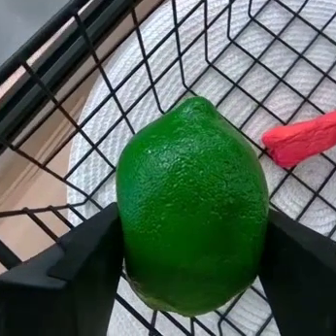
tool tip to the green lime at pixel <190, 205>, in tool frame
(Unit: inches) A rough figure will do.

The green lime at pixel <190, 205> is 0 inches left, 1 inch up and 1 inch back.

